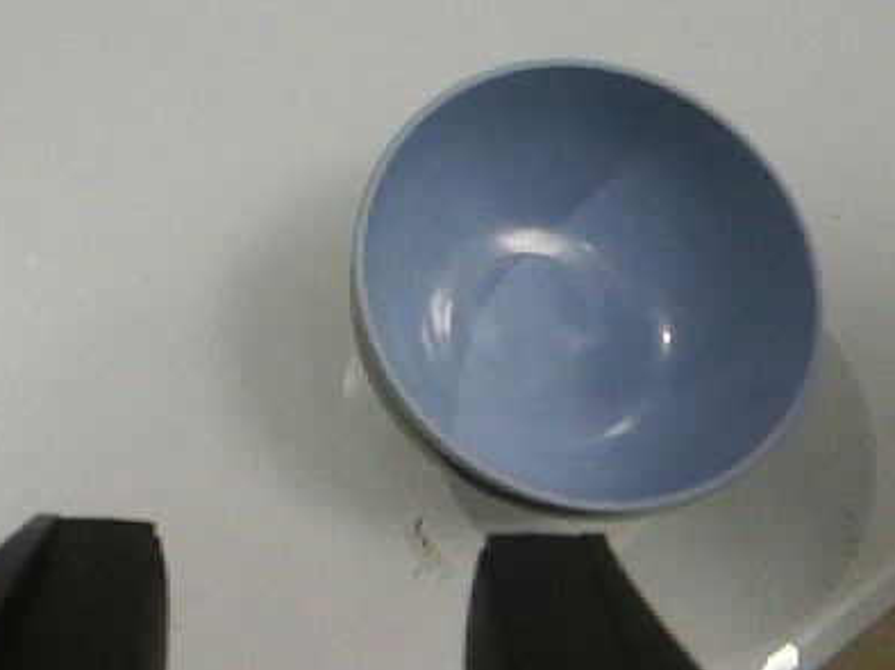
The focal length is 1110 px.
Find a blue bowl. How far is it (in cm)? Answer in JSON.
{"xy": [587, 271], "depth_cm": 36.6}
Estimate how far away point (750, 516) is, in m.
0.361
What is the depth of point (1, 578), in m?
0.099
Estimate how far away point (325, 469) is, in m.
0.364
